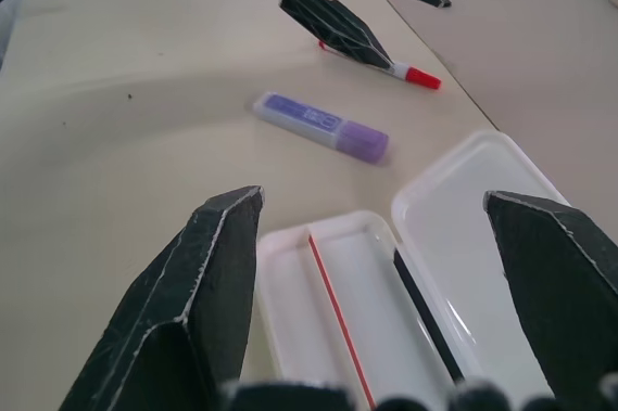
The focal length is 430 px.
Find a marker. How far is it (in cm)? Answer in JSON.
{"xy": [355, 139], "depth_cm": 32.6}
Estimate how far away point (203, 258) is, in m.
0.066
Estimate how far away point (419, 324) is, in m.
0.244
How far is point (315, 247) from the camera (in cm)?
27.0
